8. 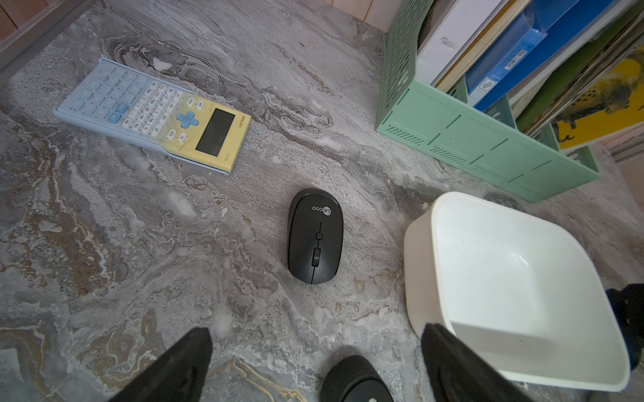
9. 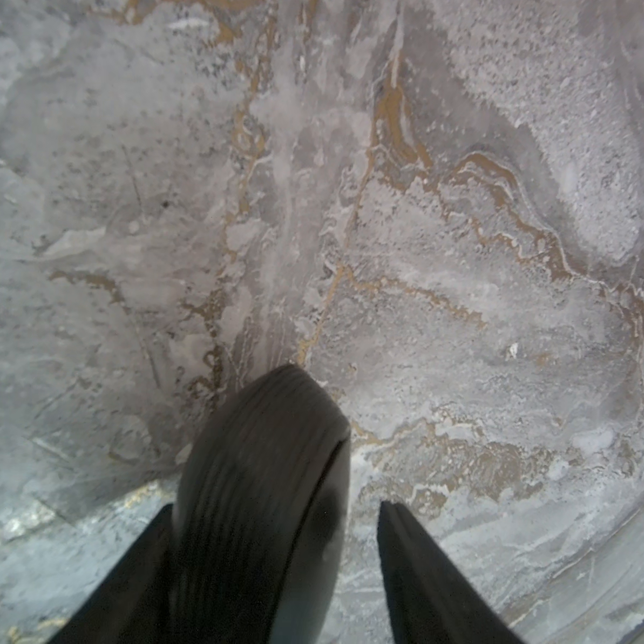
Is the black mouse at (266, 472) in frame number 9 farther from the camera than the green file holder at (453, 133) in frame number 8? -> No
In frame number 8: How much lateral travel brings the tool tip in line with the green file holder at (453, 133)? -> Right 19.2 centimeters
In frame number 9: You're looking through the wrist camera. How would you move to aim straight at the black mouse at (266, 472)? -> Left 0.5 centimeters, then up 2.8 centimeters
